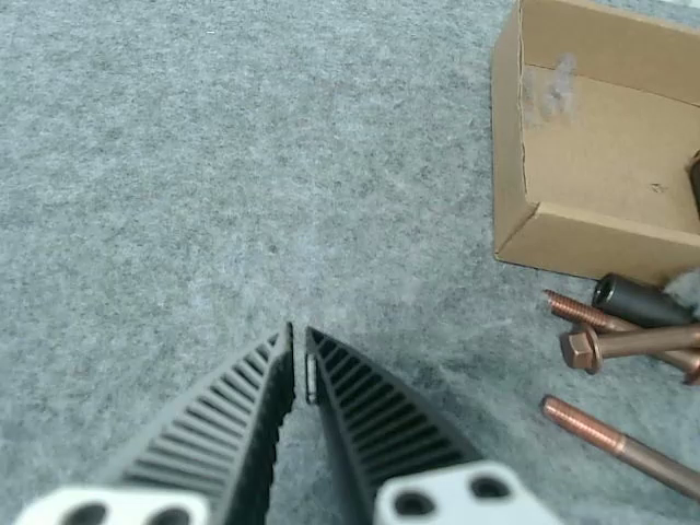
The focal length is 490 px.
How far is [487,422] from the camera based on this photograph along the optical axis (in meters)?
0.181

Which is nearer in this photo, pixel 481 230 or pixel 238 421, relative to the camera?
pixel 238 421

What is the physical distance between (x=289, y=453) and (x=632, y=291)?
0.497ft

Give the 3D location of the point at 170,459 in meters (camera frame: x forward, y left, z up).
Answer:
(0.082, 0.029, -0.032)

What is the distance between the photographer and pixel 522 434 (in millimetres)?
180

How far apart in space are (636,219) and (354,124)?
5.90 inches

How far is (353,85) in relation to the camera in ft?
0.910

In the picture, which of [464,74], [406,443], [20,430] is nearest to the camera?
[406,443]

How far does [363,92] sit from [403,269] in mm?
117

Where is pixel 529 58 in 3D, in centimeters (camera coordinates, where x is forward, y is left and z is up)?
(29.4, -10.7, 12.2)

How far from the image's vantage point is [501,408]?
0.185 metres

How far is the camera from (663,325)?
0.201 m

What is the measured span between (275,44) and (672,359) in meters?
0.255

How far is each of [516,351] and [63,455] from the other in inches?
6.55

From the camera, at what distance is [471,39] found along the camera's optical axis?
12.37 inches

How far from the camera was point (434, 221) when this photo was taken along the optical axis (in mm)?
230

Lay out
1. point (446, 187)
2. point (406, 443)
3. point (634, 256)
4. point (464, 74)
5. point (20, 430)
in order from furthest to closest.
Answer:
point (464, 74) → point (446, 187) → point (634, 256) → point (20, 430) → point (406, 443)

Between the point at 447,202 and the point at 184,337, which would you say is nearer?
the point at 184,337

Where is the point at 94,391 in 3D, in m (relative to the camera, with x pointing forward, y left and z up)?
(0.172, 0.088, -0.044)

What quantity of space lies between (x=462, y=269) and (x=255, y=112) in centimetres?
13.4

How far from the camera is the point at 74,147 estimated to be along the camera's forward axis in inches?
9.02

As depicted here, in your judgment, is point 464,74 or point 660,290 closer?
point 660,290

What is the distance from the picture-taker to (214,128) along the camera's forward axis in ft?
0.809
